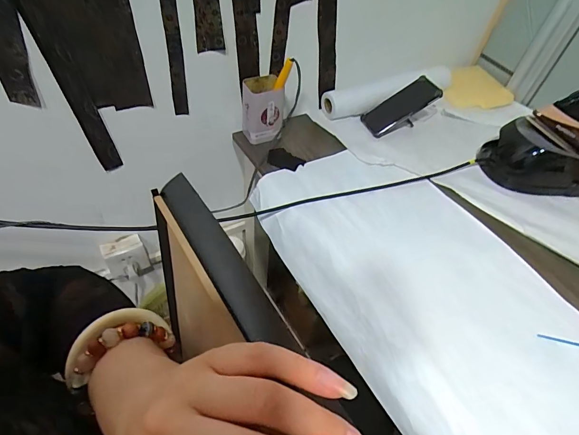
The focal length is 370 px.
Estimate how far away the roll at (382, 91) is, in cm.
84.4
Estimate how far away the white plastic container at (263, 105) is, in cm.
75.7
